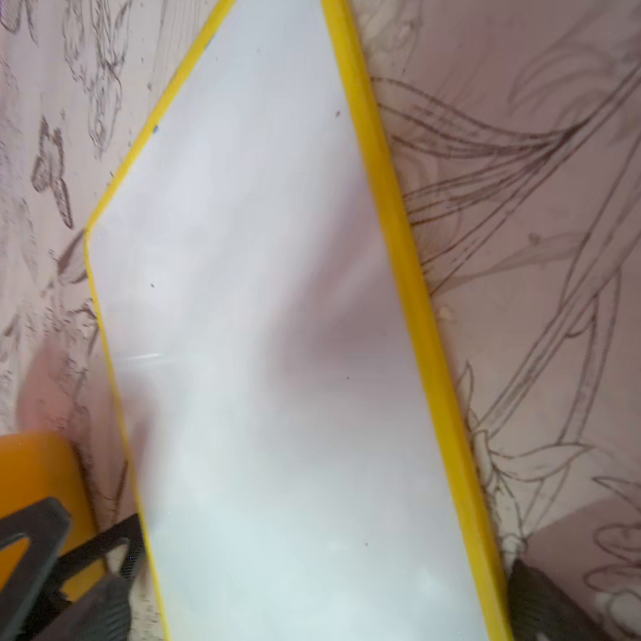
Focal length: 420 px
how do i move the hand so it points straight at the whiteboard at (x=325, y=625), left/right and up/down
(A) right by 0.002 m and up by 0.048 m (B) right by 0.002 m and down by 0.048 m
B
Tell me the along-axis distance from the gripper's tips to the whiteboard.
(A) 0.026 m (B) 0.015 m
A
